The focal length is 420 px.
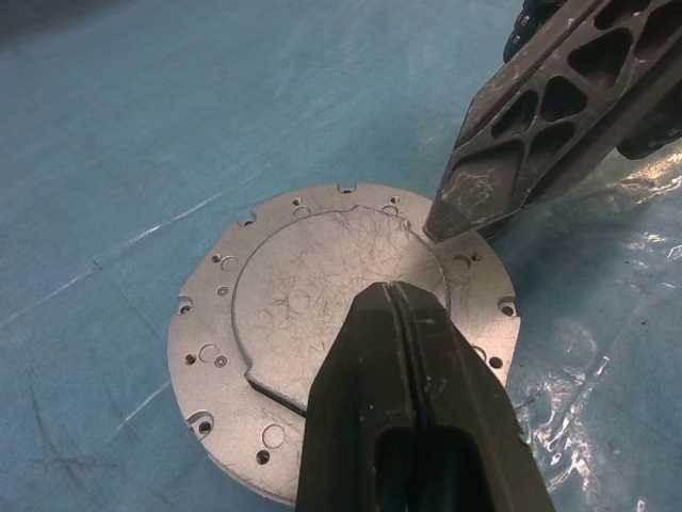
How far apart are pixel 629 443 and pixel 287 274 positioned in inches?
4.34

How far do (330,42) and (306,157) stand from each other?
110 mm

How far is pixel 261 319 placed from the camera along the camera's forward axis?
114 mm

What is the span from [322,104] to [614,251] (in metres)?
0.159

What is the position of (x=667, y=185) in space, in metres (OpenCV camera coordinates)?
(0.137, -0.033, 0.173)

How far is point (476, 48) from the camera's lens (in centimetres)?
24.7

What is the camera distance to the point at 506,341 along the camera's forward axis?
0.108 m

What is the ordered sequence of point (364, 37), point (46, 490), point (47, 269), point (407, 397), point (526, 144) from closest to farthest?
point (407, 397)
point (526, 144)
point (46, 490)
point (47, 269)
point (364, 37)

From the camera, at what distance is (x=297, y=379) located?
10.4 centimetres

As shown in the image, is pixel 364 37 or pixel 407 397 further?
pixel 364 37

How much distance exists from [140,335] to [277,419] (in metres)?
0.083

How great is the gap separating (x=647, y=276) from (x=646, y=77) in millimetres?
93

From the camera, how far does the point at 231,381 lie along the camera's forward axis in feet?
0.349

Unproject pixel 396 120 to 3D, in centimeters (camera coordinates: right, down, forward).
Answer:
(2.8, -7.4, 21.5)

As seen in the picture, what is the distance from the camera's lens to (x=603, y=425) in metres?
0.122

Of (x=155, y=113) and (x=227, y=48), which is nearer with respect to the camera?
(x=155, y=113)

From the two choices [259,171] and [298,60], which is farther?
[298,60]

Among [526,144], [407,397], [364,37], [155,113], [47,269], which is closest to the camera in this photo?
[407,397]

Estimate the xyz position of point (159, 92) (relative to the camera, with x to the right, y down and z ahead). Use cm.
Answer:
(-11.3, -10.4, 25.1)

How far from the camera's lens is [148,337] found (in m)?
0.155

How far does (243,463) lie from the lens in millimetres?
95

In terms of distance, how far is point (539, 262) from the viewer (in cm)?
15.6

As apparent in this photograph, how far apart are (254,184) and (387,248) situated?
96 millimetres
